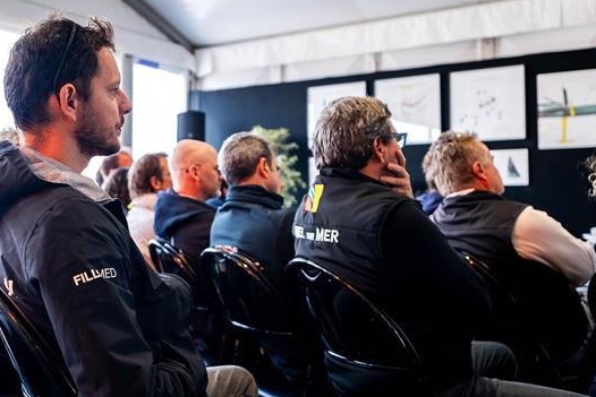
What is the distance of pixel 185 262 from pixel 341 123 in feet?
3.09

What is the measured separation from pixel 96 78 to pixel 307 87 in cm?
607

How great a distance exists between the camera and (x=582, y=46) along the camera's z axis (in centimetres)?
548

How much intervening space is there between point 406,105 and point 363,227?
5197 millimetres

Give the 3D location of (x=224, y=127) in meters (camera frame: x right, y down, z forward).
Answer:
(-1.01, -0.99, 7.84)

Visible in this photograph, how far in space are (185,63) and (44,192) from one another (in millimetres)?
7107

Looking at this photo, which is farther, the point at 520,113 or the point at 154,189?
the point at 520,113

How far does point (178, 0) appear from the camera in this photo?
6.97 m

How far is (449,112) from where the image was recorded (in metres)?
6.11

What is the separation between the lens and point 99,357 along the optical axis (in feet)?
2.92

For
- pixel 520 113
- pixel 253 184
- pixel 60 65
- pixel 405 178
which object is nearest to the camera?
pixel 60 65

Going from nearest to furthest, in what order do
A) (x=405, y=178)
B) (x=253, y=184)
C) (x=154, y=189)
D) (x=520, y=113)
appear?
(x=405, y=178)
(x=253, y=184)
(x=154, y=189)
(x=520, y=113)

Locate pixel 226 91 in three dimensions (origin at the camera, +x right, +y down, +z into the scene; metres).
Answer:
(-1.00, -1.50, 7.86)

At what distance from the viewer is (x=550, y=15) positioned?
5.43 metres

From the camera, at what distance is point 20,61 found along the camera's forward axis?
1135 mm

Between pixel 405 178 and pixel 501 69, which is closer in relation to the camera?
pixel 405 178

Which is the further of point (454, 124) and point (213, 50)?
point (213, 50)

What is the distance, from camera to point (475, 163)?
2.11m

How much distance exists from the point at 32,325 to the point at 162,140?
7.12 meters

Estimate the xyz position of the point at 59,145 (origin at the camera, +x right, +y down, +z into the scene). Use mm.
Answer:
(-480, -109, 1155)

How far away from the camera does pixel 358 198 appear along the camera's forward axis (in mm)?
1463

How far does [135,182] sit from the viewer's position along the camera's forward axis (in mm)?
3103

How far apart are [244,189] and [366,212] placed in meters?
0.82
